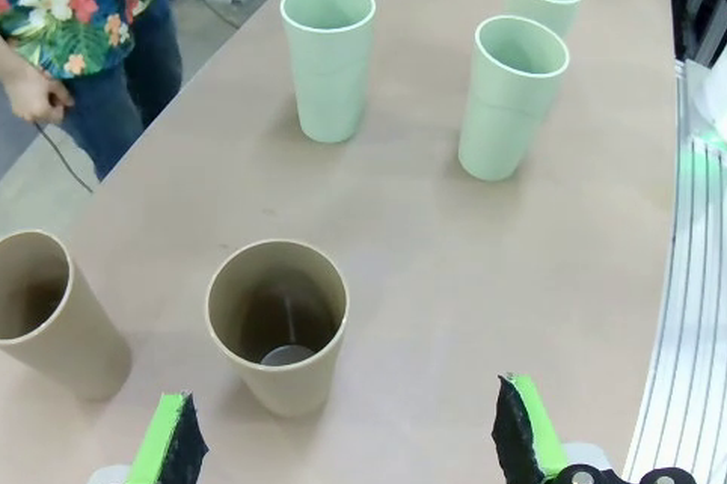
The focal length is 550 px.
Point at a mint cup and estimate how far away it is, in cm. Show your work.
Location: (328, 14)
Edge pixels: (291, 61), (368, 61)
Span in the image = 368 - 291 = 77 px
Physical span: about 7.3 cm
Depth = focal length * physical span / span in the image = 550 * 7.3 / 77 = 52.1 cm
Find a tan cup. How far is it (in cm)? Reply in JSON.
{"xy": [33, 305], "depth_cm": 39.5}
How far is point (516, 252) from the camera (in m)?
0.51
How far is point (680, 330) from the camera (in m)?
0.59
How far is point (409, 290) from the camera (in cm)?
49.5
